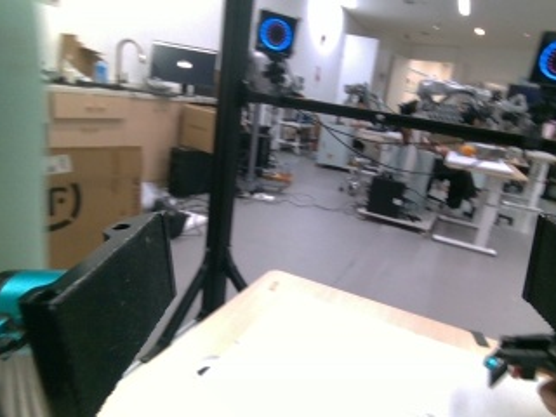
**Question:** Estimate the camera's range to pixel (289, 353). Report lengths in feet.
**Answer:** 1.9 ft

**Question:** For this image, determine the depth of pixel (263, 268). Report lengths in feet.
**Answer:** 7.4 ft

**Question:** Does pixel (452, 158) or pixel (407, 317) sit farther from the camera?
**Answer:** pixel (452, 158)

